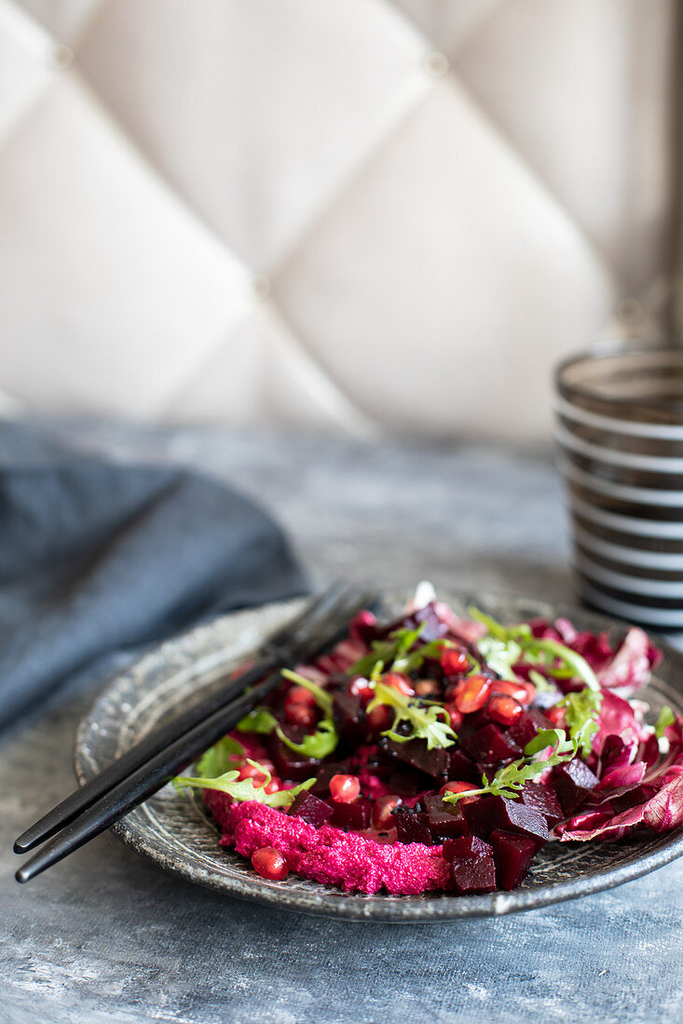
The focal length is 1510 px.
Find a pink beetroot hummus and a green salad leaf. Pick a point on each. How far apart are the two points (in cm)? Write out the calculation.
Pink beetroot hummus: at (330, 849), depth ≈ 48.4 cm
Green salad leaf: at (539, 743), depth ≈ 51.4 cm
Difference across the image ≈ 7.7 cm
Depth difference = 51.4 - 48.4 = 3.0 cm
Total distance = sqrt(difference across the image^2 + depth difference^2) = sqrt(7.7^2 + 3.0^2) = 8.3 cm
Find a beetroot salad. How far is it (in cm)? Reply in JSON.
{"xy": [446, 754], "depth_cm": 51.6}
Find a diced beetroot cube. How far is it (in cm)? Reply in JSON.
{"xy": [505, 818], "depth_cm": 48.4}
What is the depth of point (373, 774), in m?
0.530
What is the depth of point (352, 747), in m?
0.551
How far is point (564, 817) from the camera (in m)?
0.507
